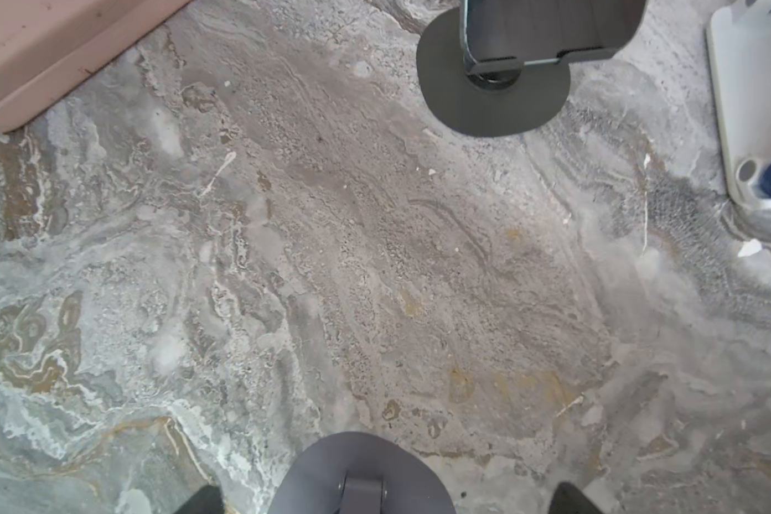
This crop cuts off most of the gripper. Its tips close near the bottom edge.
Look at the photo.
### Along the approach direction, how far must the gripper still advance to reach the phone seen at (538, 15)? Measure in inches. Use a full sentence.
The gripper's remaining advance to be level with the phone seen at (538, 15) is 4.3 in.

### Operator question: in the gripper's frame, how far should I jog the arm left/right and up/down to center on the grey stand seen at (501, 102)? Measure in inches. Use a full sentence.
Aligning the claw with the grey stand seen at (501, 102) in the gripper's own frame takes 2.6 in right and 3.3 in up.

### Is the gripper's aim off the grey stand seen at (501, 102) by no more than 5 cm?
No.

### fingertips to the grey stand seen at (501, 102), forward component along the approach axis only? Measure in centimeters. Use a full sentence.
Along where the gripper points, the separation between its tips and the grey stand seen at (501, 102) is 16.0 cm.

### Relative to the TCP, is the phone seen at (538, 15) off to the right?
Yes.

